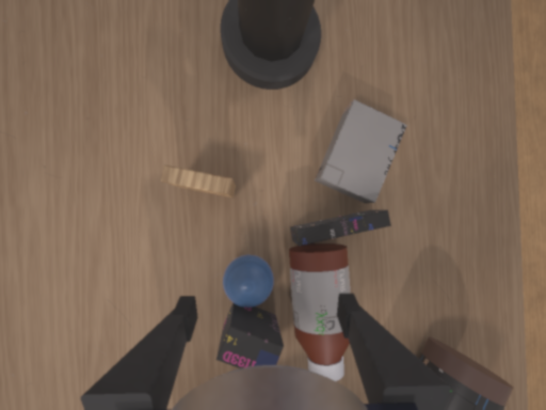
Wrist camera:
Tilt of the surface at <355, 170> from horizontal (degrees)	0°
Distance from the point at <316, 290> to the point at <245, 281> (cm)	5.5 centimetres
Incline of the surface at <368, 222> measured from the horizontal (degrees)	0°
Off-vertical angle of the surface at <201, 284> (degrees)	90°
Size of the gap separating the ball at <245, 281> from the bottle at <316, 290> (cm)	1.5 centimetres
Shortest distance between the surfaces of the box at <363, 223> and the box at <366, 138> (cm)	0.7 centimetres
